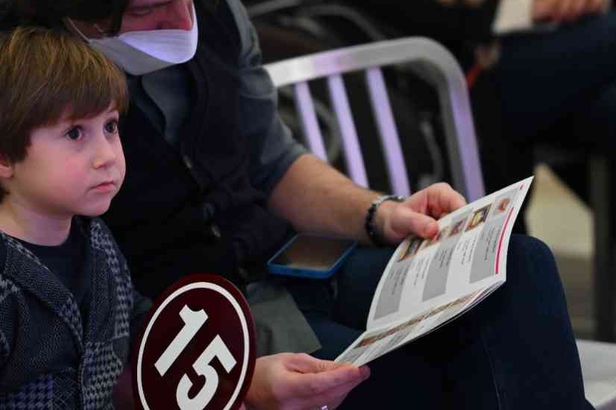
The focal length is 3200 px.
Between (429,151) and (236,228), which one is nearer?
(236,228)

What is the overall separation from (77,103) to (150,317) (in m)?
0.23

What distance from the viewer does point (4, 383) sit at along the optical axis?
3.12 metres

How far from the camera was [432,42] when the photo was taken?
15.5ft

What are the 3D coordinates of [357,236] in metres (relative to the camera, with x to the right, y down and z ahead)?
(0.06, 0.04, 4.03)

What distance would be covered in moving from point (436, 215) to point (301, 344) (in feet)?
1.01

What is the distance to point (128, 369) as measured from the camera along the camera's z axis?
3.44 meters

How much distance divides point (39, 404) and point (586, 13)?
359cm

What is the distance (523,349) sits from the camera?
338cm

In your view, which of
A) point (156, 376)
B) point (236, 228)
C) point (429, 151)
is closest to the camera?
point (156, 376)

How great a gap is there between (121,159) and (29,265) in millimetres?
171

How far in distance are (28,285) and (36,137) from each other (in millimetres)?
154

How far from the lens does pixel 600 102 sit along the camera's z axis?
21.2 feet

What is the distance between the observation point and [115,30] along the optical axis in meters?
3.52

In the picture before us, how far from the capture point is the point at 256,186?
416 centimetres

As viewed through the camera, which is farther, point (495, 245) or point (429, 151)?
point (429, 151)

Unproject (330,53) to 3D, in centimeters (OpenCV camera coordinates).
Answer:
(3, -22, 465)

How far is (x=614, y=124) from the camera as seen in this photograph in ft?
20.9

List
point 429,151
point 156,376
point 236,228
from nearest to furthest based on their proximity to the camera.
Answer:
point 156,376 → point 236,228 → point 429,151

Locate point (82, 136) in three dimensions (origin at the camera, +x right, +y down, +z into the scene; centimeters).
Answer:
(-23, -7, 324)

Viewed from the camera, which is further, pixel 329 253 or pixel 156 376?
pixel 329 253

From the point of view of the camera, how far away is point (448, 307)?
3.24m

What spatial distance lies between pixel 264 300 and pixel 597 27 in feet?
9.02
